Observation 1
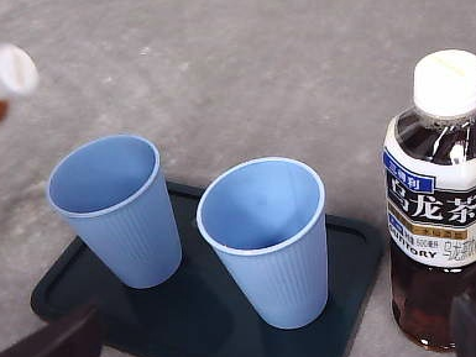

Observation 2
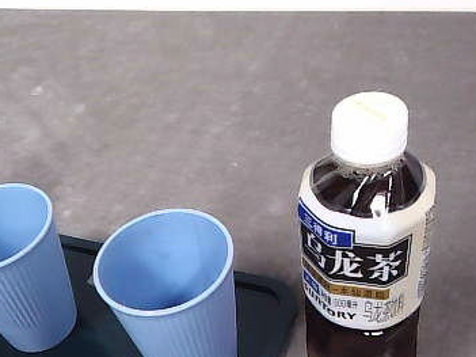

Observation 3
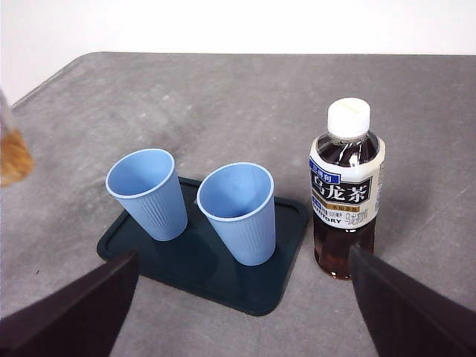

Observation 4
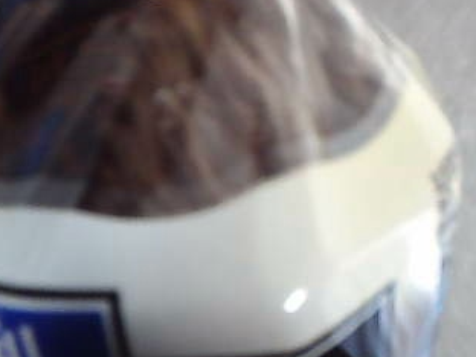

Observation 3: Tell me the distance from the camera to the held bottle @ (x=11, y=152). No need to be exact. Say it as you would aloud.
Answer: thirty-three centimetres
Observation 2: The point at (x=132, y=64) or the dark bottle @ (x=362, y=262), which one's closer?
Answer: the dark bottle @ (x=362, y=262)
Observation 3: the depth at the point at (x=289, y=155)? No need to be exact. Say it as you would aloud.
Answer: fifty-three centimetres
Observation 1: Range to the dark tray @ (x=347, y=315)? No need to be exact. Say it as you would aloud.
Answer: forty centimetres
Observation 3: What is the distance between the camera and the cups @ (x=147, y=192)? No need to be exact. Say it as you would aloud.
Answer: thirty-seven centimetres
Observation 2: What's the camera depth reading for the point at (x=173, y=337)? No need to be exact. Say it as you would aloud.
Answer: thirty-four centimetres
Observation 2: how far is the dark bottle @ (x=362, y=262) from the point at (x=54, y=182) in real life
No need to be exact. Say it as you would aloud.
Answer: thirty-nine centimetres
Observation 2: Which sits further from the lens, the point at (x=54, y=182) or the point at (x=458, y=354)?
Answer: the point at (x=54, y=182)
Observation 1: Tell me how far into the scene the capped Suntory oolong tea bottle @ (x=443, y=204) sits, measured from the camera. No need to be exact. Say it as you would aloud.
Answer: twenty-seven centimetres
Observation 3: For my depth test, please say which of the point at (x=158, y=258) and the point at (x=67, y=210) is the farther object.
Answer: the point at (x=67, y=210)
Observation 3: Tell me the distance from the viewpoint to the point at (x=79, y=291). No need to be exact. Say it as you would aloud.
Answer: nine centimetres
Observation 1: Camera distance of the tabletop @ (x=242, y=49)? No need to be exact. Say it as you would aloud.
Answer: sixty-eight centimetres
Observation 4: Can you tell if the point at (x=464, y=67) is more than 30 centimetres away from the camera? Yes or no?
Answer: yes
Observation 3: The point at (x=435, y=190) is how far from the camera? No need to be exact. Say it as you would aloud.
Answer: forty-four centimetres
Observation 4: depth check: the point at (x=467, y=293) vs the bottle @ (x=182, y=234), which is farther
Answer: the point at (x=467, y=293)
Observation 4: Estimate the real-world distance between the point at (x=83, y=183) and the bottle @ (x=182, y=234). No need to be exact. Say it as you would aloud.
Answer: one centimetre
